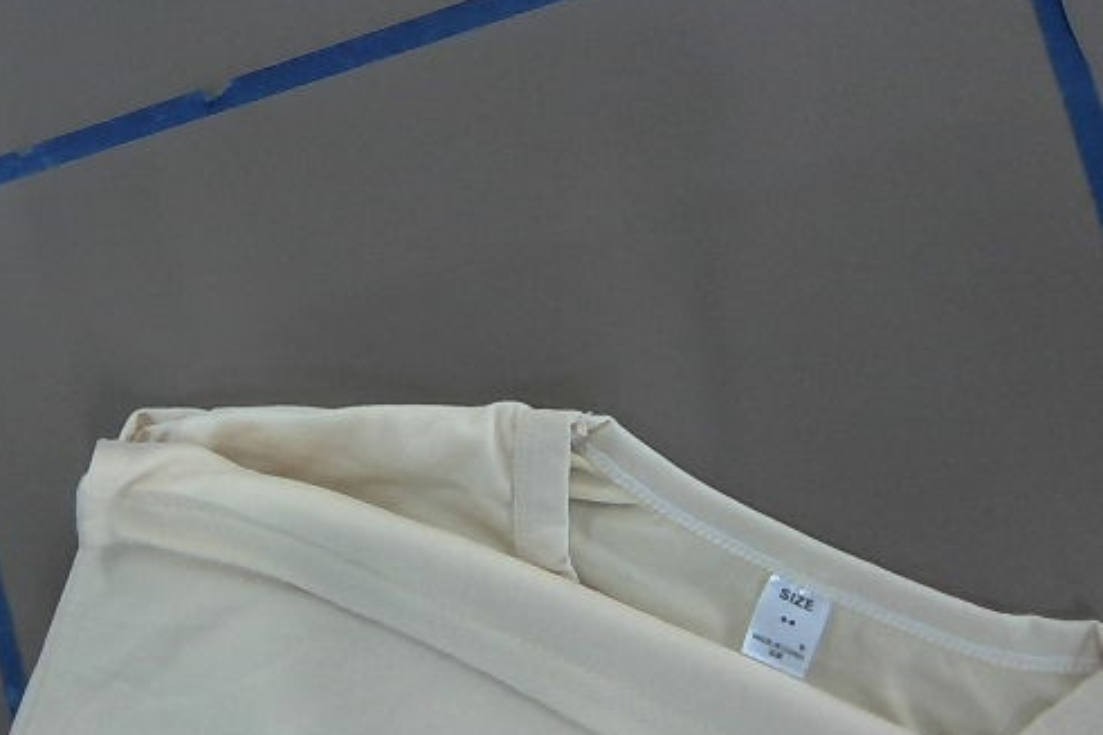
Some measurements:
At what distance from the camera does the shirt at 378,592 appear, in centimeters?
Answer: 35.1 cm
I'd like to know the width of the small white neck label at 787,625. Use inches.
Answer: 0.8 in
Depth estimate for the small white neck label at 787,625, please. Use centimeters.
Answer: 32.5 cm
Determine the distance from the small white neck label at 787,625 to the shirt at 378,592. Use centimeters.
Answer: 13.2 cm
